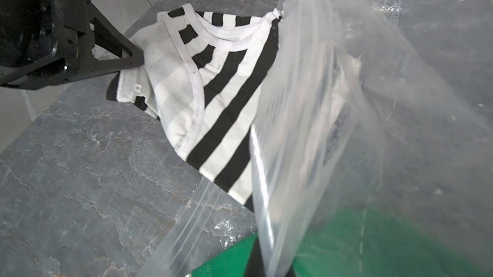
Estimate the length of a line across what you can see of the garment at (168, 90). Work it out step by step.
True size: about 15.1 cm
Edges: (113, 80), (256, 106)
Apparent size = sqrt((256 - 113)^2 + (106 - 80)^2) = 145 px
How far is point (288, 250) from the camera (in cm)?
7.7
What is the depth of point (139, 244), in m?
0.225
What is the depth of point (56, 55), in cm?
14.5
